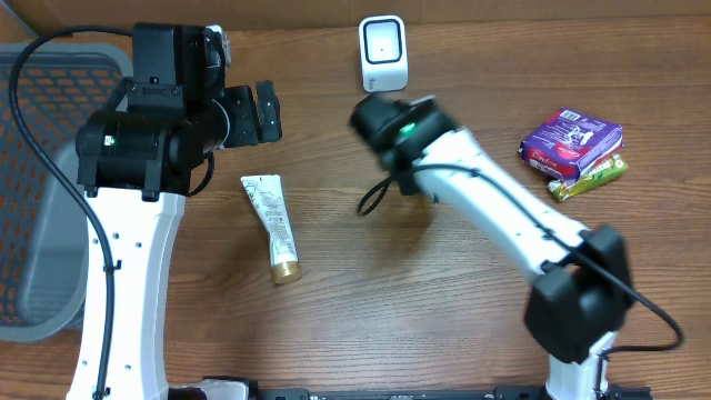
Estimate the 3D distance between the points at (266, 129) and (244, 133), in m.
0.028
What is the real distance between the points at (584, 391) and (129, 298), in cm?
50.8
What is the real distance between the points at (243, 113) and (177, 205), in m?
0.176
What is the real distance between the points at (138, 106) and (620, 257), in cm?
44.3
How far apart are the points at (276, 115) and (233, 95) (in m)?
0.051
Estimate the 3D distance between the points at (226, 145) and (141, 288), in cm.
22.5
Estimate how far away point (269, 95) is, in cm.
57.6
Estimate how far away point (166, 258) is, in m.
0.419
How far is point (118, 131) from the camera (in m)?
0.391
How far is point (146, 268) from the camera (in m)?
0.389
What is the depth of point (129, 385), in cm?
37.9
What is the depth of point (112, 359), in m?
0.380
